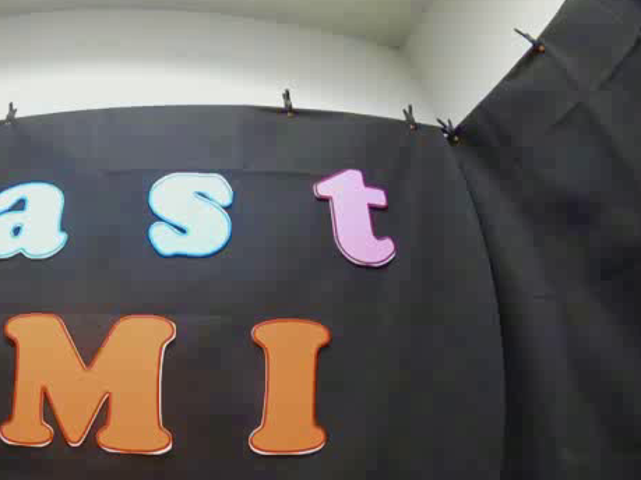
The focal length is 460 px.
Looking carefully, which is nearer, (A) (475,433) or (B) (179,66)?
(A) (475,433)

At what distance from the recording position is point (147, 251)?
3.205ft

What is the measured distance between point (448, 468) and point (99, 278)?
0.94 m

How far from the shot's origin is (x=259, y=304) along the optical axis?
0.98 m

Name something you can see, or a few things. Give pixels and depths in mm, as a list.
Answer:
- black cloth wall [483, 392]: 1032 mm

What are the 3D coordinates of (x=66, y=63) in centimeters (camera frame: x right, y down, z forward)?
(-81.7, -81.4, 141.4)

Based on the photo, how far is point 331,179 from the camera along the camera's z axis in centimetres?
121.6

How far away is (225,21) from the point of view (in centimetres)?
175.8

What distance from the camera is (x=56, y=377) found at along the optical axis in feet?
2.55

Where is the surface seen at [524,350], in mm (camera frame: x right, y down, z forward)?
(532, 258, 1046)

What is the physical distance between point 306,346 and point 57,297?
56.2 cm

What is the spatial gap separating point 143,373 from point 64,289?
28.6 cm

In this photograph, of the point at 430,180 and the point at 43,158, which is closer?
the point at 43,158

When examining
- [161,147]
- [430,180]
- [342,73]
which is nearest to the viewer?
[161,147]

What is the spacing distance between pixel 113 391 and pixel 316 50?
1652mm

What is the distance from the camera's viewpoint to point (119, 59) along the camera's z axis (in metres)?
1.48

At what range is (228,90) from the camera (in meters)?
1.49

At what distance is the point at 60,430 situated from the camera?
2.390ft
